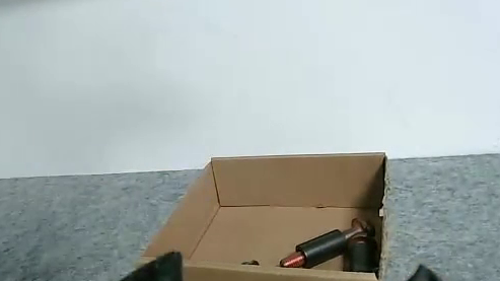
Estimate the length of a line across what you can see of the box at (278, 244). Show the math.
Real size ≈ 16.6 cm
Edges: (151, 240), (385, 249)
Size in the image = √((385 - 151)² + (249 - 240)²) = 234 px
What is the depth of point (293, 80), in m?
0.447
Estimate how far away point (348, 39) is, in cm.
41.5
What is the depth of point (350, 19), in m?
0.407
